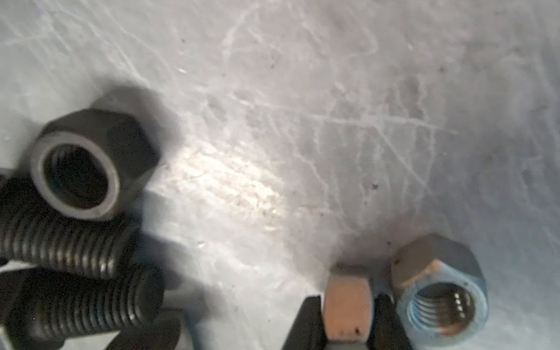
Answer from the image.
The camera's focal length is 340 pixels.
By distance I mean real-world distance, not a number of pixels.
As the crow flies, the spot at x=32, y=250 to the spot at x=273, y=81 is 2.9 inches.
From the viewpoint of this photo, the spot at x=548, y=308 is 3.7 inches away.
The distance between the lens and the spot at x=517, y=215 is 3.4 inches.
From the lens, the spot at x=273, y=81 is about 3.4 inches away.
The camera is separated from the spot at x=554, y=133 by 2.9 inches.
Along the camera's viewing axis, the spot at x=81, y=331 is 4.4 inches out.
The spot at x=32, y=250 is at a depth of 4.1 inches.
